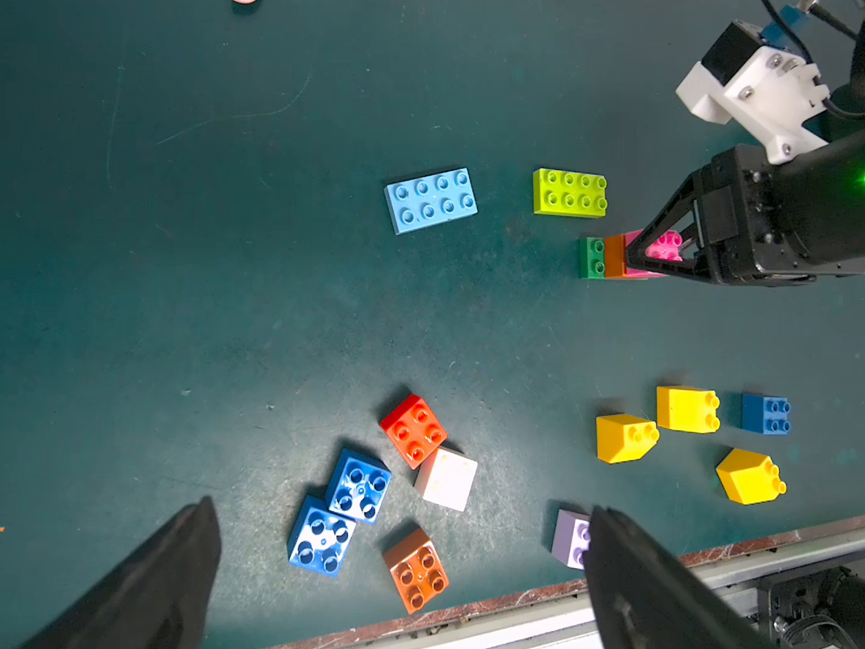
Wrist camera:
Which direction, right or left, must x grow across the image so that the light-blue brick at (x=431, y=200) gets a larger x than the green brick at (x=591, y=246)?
Left
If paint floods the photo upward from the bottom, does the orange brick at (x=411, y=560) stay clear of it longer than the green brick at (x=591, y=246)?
No
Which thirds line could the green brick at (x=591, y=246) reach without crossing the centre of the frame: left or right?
Right
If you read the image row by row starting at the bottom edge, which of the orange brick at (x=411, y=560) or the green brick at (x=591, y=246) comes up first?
The orange brick
